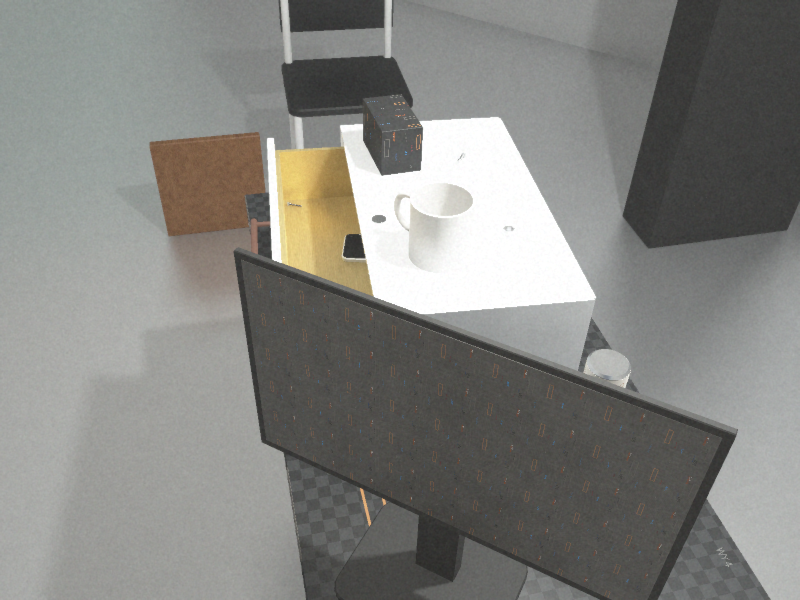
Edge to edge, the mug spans 3.7 in.
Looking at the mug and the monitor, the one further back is the mug.
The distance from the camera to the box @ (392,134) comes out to 47.1 in.
